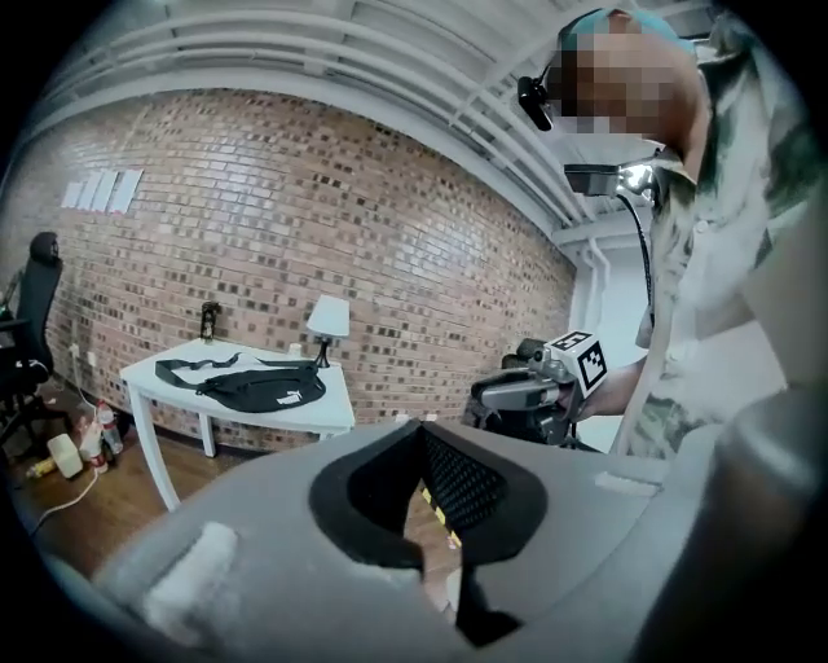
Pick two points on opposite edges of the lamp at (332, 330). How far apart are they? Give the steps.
Physical size ≈ 18.4 cm
Edges: (309, 330), (348, 330)
Apparent size = 348 - 309 = 39 px
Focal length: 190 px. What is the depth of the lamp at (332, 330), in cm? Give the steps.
Depth = focal length × physical size / apparent size = 190 × 18.4 / 39 = 89.6 cm
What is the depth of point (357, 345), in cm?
113.6
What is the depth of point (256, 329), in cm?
88.1
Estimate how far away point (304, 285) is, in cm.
96.4
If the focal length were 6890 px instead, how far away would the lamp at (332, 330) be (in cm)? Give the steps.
Depth = focal length × physical size / apparent size = 6890 × 18.4 / 39 = 3250.7 cm
